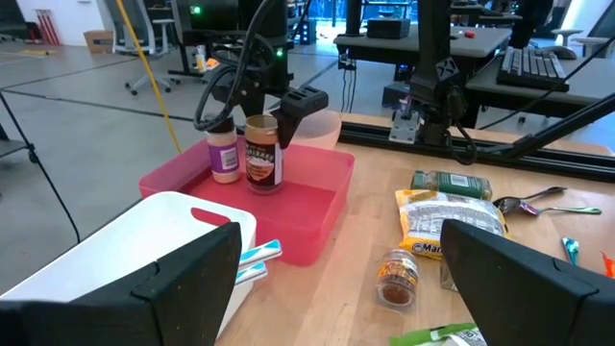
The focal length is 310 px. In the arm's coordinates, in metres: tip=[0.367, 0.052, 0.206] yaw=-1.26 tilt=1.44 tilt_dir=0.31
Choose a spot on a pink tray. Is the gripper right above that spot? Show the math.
Pink tray: at (317, 203)
Going straight down, the gripper lands: below the image
Offset right in the image ≈ 0.004 m
Offset up in the image ≈ 0.315 m
Image right, in the arm's axes = (cos(yaw), sin(yaw)) = (cos(-1.26), sin(-1.26)) = (0.306, -0.952)
Image up, in the arm's axes = (-sin(yaw), cos(yaw)) = (0.952, 0.306)
Move = offset right * image right + offset up * image up = 0.004 * (0.306, -0.952) + 0.315 * (0.952, 0.306) = (0.301, 0.093) m
New position = tip + move = (0.367, 0.052) + (0.301, 0.093) = (0.668, 0.145) m
Length of the move = sqrt(0.301^2 + 0.093^2) = 0.315 m
Lined up (within 0.02 m)? 0.315 >= 0.02, so no
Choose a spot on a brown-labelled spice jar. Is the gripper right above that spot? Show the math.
Brown-labelled spice jar: at (261, 159)
Going straight down, the gripper lands: below the image
Offset right in the image ≈ -0.079 m
Offset up in the image ≈ 0.327 m
Image right, in the arm's axes = (cos(yaw), sin(yaw)) = (cos(-1.26), sin(-1.26)) = (0.306, -0.952)
Image up, in the arm's axes = (-sin(yaw), cos(yaw)) = (0.952, 0.306)
Move = offset right * image right + offset up * image up = -0.079 * (0.306, -0.952) + 0.327 * (0.952, 0.306) = (0.287, 0.175) m
New position = tip + move = (0.367, 0.052) + (0.287, 0.175) = (0.654, 0.227) m
Length of the move = sqrt(0.287^2 + 0.175^2) = 0.336 m
Lined up (within 0.02 m)? 0.336 >= 0.02, so no
